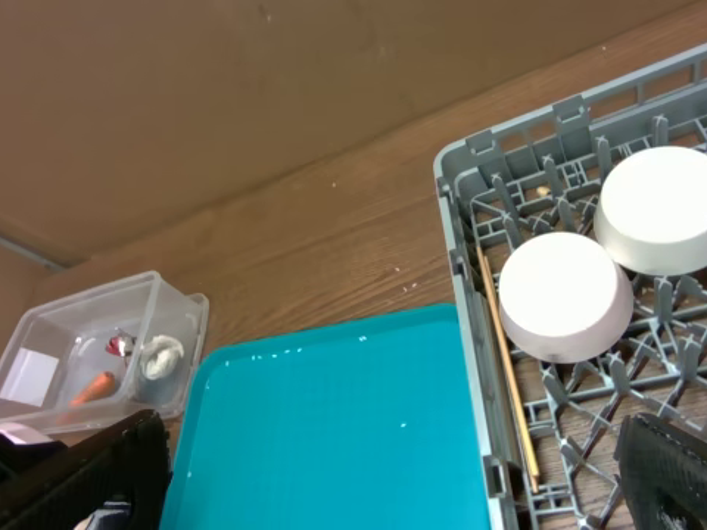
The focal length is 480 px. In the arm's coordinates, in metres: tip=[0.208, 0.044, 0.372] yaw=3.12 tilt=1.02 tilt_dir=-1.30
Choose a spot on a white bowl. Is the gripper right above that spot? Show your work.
White bowl: at (667, 220)
Going straight down, the gripper lands at: (588, 515)
Gap right in the image ≈ 0.111 m
Gap up in the image ≈ 0.209 m
Image right, in the arm's axes = (cos(yaw), sin(yaw)) = (cos(3.12), sin(3.12)) = (-1.000, 0.022)
Image up, in the arm's axes = (-sin(yaw), cos(yaw)) = (-0.022, -1.000)
Move = gap right × image right + gap up × image up = 0.111 × (-1.000, 0.022) + 0.209 × (-0.022, -1.000) = (-0.116, -0.207) m
New position = tip + move = (0.208, 0.044) + (-0.116, -0.207) = (0.092, -0.163) m
Length of the move = √((-0.116)² + (-0.207)²) = 0.237 m
Lined up (within 0.02 m)? 0.237 ≥ 0.02, so no
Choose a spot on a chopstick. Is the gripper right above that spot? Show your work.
Chopstick: at (483, 264)
Going straight down, the gripper lands at: (588, 515)
Gap right in the image ≈ -0.062 m
Gap up in the image ≈ 0.247 m
Image right, in the arm's axes = (cos(yaw), sin(yaw)) = (cos(3.12), sin(3.12)) = (-1.000, 0.022)
Image up, in the arm's axes = (-sin(yaw), cos(yaw)) = (-0.022, -1.000)
Move = gap right × image right + gap up × image up = -0.062 × (-1.000, 0.022) + 0.247 × (-0.022, -1.000) = (0.057, -0.248) m
New position = tip + move = (0.208, 0.044) + (0.057, -0.248) = (0.265, -0.204) m
Length of the move = √(0.057² + (-0.248)²) = 0.254 m
Lined up (within 0.02 m)? 0.254 ≥ 0.02, so no
